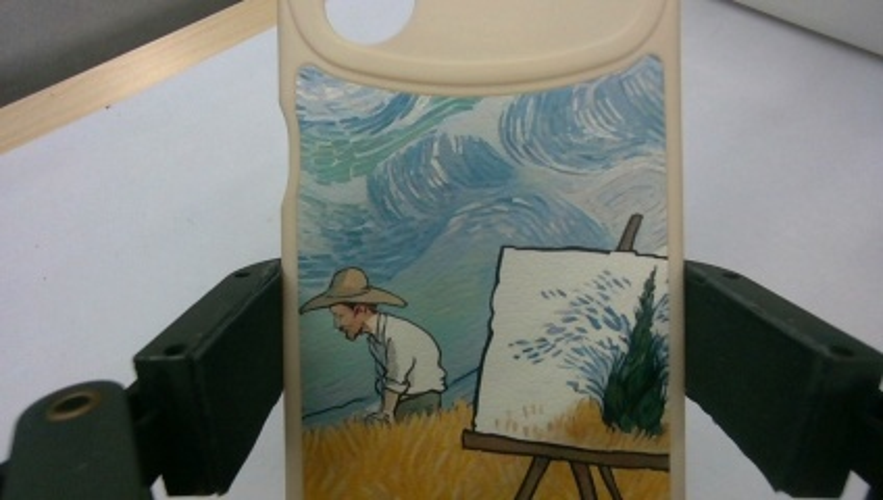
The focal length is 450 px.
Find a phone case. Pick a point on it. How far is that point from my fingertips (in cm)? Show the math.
Where the fingertips would meet: at (480, 280), depth ≈ 11.4 cm
Phone case: at (482, 253), depth ≈ 7.9 cm
Forward = object depth - fingertip depth = 7.9 - 11.4 = -3.5 cm
Right of the fingertips ≈ -0.3 cm
Down from the fingertips ≈ -0.7 cm
Distance = sqrt(forward^2 + right^2 + down^2) = sqrt((-3.5)^2 + (-0.3)^2 + (-0.7)^2) = 3.6 cm
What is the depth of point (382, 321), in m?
0.078
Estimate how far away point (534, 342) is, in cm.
7.8
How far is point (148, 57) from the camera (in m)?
0.365
